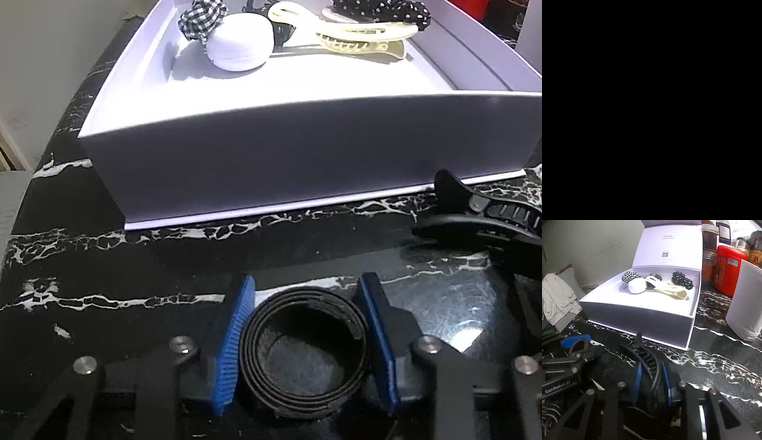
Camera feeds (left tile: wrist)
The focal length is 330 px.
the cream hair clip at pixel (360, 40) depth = 22 cm
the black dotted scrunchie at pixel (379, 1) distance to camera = 20 cm
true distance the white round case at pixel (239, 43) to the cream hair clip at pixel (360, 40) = 9 cm
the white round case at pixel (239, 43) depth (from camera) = 20 cm
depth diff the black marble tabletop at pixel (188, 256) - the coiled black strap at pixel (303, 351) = 3 cm
